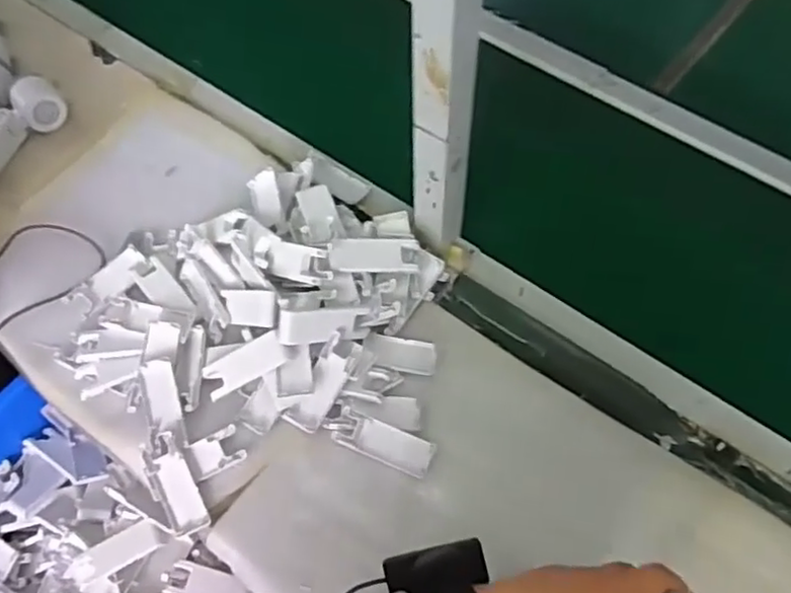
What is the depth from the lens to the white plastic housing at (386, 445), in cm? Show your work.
Edge pixels: (329, 419), (430, 465)
Actual span across the line of sight ~ 11.6 cm
Span in pixels = sqrt((430 - 329)**2 + (465 - 419)**2) = 111 px
Focal length ~ 660 px
Depth = focal length * actual span / span in pixels = 660 * 11.6 / 111 = 69.0 cm
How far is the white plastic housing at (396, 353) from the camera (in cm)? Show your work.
Edge pixels: (363, 345), (436, 358)
Actual span across the line of sight ~ 8.3 cm
Span in pixels = sqrt((436 - 363)**2 + (358 - 345)**2) = 74 px
Depth = focal length * actual span / span in pixels = 660 * 8.3 / 74 = 74.0 cm
